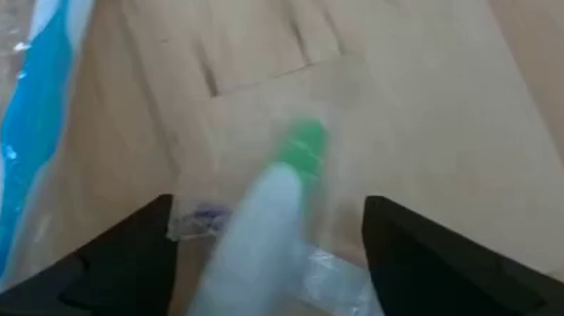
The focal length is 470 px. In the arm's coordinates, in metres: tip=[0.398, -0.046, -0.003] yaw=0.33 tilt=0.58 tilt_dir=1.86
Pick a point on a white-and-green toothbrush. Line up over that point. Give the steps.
White-and-green toothbrush: at (249, 232)
Going straight down, the gripper lands at: (273, 214)
Gap right in the image: about -0.005 m
Gap up in the image: about -0.003 m
Image right, in the arm's axes = (cos(yaw), sin(yaw)) = (cos(0.33), sin(0.33)) = (0.946, 0.324)
Image up, in the arm's axes = (-sin(yaw), cos(yaw)) = (-0.324, 0.946)
Move = gap right * image right + gap up * image up = -0.005 * (0.946, 0.324) + (-0.003) * (-0.324, 0.946) = (-0.004, -0.004) m
New position = tip + move = (0.398, -0.046) + (-0.004, -0.004) = (0.394, -0.050) m
Length of the move = sqrt((-0.004)^2 + (-0.004)^2) = 0.006 m
Lined up already (within 0.02 m)? 0.006 < 0.02, so yes
